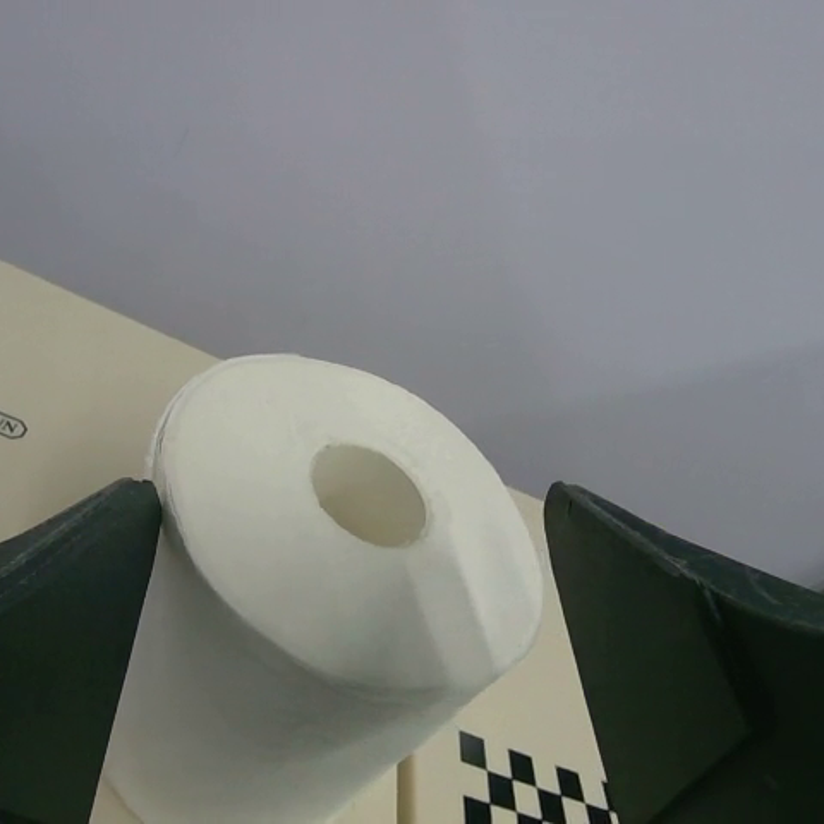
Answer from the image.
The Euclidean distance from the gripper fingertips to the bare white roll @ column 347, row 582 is 2.0 cm.
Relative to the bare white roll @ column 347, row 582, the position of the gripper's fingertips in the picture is higher.
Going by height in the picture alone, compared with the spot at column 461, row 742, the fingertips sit higher.
